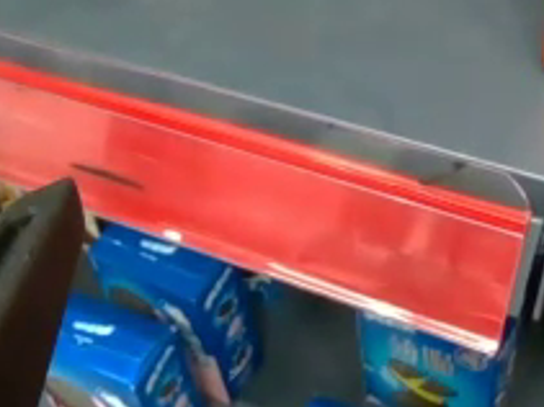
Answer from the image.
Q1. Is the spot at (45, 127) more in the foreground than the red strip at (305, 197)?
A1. no

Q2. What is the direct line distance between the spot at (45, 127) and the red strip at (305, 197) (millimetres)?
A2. 92 millimetres

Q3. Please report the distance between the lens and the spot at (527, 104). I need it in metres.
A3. 0.226 metres

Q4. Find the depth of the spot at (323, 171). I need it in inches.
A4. 9.0 inches

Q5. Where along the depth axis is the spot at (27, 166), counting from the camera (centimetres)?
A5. 28.7 centimetres

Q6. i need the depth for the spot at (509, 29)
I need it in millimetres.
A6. 249 millimetres

